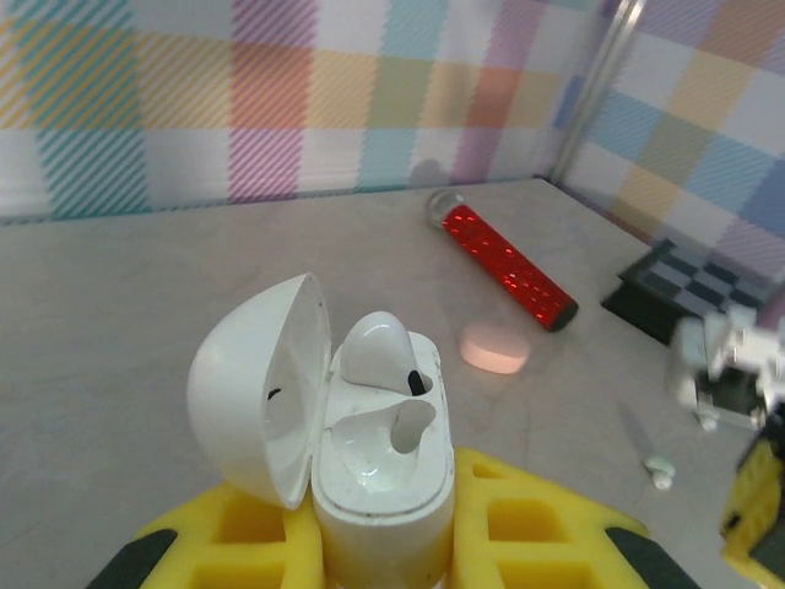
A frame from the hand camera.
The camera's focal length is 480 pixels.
(1) Can you work out the 3D position of the red cylinder relative to the camera? Please use x forward, y right, z up and give the numbers in m.
Solution: [0.511, 0.130, 0.030]
